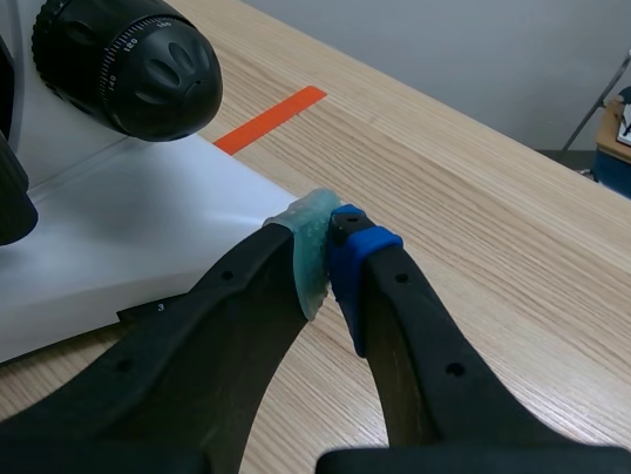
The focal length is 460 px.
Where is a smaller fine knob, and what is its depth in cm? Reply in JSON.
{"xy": [177, 70], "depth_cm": 16.2}
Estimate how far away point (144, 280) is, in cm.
21.2
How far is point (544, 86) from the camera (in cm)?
119.0
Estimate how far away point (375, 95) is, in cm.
40.3
